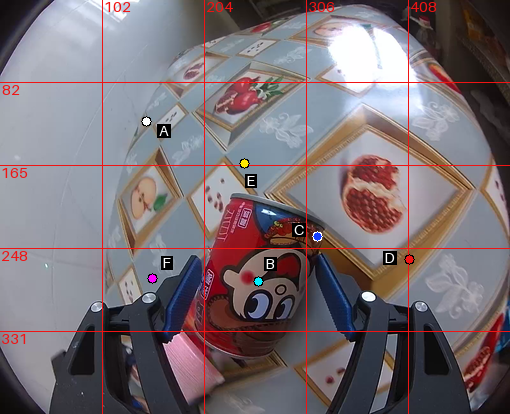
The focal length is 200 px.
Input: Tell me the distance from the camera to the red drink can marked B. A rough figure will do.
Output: Roughly 0.09 m.
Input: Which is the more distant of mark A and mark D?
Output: Mark A is the more distant one.
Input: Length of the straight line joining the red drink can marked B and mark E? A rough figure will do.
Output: Just about 0.13 m.
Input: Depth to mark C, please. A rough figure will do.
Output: The camera is 0.10 m from mark C.
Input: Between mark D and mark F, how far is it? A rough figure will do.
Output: I get 0.26 m.
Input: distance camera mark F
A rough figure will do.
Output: Roughly 0.21 m.
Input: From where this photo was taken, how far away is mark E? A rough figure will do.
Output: Approximately 0.19 m.
